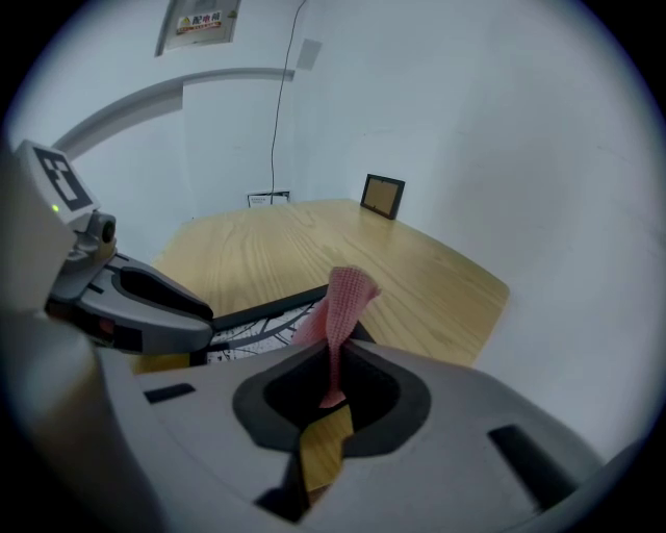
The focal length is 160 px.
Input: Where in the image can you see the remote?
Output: I can't spot any remote.
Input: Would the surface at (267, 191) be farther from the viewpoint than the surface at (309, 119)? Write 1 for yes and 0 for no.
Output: 1
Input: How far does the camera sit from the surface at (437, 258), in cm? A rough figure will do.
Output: Looks like 27cm.
